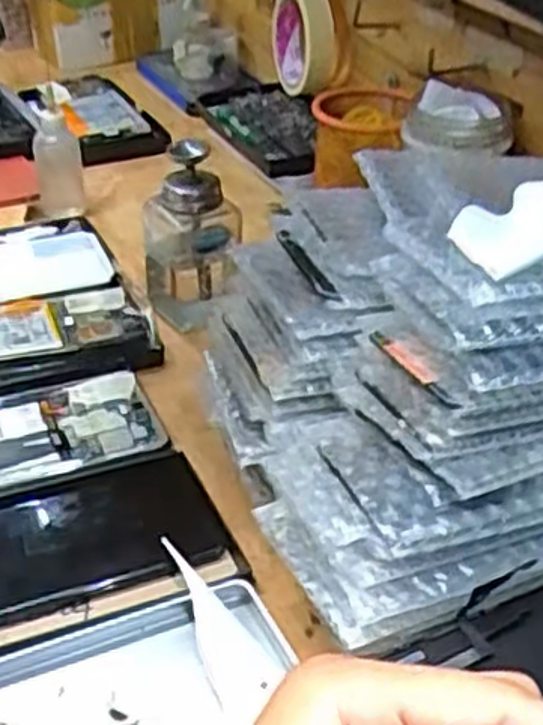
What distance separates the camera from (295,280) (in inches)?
17.96

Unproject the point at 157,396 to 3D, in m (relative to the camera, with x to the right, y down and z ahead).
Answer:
(-0.072, 0.021, 0.590)

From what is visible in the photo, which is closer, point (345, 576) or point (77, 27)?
point (345, 576)

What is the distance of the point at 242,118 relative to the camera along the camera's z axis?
89.6 cm

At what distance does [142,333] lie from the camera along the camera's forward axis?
0.60 m

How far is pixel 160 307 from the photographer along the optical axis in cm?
66.5

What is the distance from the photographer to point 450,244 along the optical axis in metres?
0.39

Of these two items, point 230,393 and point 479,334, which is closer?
point 479,334

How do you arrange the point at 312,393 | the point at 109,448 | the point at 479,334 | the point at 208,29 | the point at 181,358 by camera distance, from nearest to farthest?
the point at 479,334, the point at 312,393, the point at 109,448, the point at 181,358, the point at 208,29

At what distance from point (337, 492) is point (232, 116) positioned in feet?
1.84

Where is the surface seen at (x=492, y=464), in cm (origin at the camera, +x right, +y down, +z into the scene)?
(8.7, 4.0, 37.0)

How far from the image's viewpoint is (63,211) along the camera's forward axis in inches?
31.09

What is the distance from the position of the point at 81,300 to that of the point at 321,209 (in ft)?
0.66

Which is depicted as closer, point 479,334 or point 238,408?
point 479,334

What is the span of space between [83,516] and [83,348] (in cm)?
13.7

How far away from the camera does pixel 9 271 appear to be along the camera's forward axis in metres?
0.65

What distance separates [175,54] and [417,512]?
0.77 m

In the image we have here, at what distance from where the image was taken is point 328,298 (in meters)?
0.44

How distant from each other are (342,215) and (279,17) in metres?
0.44

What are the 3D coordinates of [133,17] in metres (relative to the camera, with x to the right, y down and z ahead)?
(-0.153, -0.381, 1.055)

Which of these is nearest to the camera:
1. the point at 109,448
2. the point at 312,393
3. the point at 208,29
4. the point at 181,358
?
the point at 312,393

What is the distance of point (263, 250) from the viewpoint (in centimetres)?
48.3

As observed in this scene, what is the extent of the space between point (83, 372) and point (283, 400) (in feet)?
0.57
